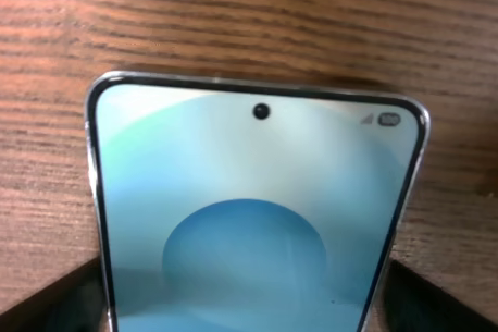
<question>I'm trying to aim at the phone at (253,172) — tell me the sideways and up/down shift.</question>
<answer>Shift 0.2 centimetres right and 3.4 centimetres up.</answer>
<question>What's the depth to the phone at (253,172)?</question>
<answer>7.9 centimetres or so.</answer>
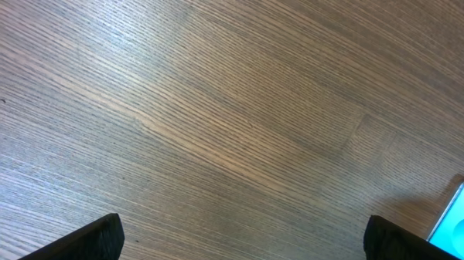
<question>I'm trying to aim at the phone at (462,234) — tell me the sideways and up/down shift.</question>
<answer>Shift 20.9 centimetres right and 11.6 centimetres down.</answer>
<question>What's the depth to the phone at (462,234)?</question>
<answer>24.1 centimetres or so.</answer>
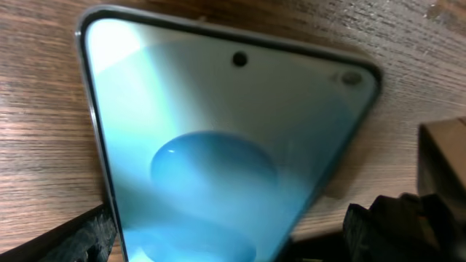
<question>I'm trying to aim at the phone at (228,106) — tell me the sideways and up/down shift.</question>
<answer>Shift 0.1 centimetres left and 4.4 centimetres up.</answer>
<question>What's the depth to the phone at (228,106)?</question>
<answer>8.1 centimetres or so.</answer>
